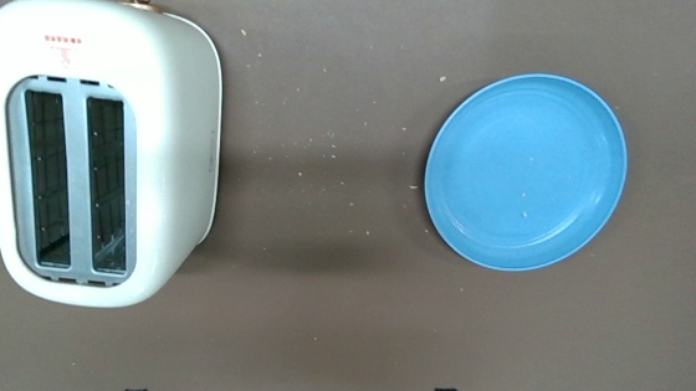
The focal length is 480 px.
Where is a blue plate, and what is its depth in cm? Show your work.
Location: (526, 173)
Endpoints: (451, 247), (599, 98)
Size in pixels = sqrt((599 - 451)^2 + (247 - 98)^2) = 210 px
Actual size ≈ 19.8 cm
Depth = focal length * actual size / size in pixels = 480 * 19.8 / 210 = 45.3 cm
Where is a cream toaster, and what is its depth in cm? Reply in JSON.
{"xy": [102, 201], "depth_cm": 35.7}
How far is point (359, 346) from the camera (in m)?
0.56
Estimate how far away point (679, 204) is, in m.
0.51
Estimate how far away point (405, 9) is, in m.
0.45
